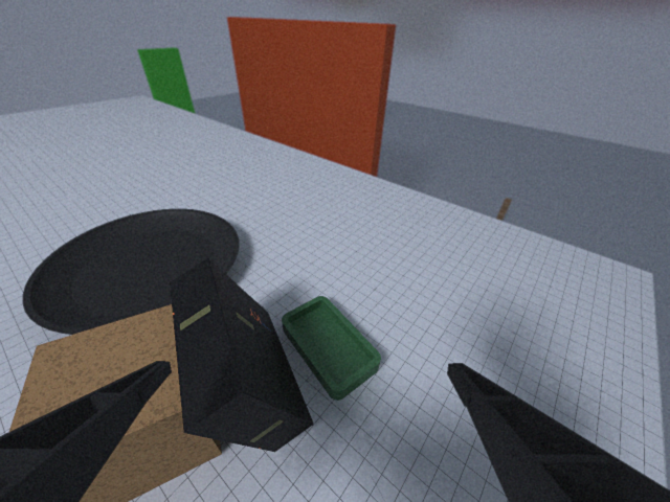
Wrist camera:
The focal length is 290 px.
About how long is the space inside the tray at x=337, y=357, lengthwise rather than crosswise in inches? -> 2.5
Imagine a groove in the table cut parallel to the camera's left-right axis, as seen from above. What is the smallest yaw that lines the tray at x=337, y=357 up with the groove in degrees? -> 53
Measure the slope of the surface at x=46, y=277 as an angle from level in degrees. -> 34
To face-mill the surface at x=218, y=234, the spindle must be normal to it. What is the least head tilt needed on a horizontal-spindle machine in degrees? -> 63
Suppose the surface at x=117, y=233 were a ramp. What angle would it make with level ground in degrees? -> 27
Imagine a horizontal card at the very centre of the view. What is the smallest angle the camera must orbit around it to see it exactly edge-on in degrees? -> 39
